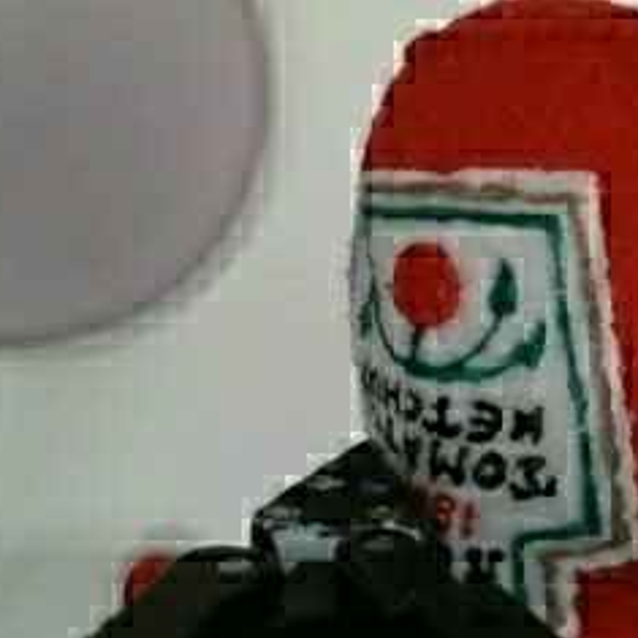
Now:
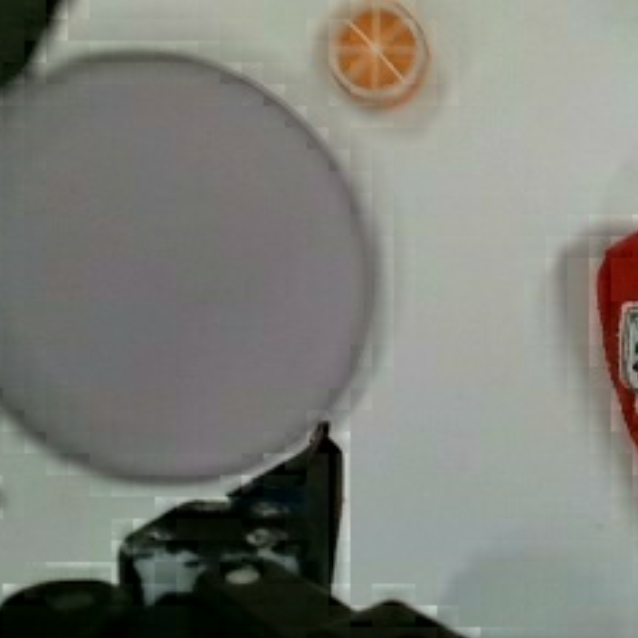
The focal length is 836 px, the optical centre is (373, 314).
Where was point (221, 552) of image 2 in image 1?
on the gripper
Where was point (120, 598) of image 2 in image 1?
on the gripper
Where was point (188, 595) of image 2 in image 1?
on the gripper
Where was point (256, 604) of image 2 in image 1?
on the gripper
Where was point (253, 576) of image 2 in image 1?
on the gripper
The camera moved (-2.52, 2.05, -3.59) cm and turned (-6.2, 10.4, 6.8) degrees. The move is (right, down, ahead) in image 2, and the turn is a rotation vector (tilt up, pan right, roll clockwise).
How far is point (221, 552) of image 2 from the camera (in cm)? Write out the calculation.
In image 1: it moves with the camera, so can't triangulate
Depth by eye ~ 10.7 cm
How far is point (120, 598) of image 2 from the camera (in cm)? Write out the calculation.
In image 1: it moves with the camera, so can't triangulate
Depth by eye ~ 9.7 cm
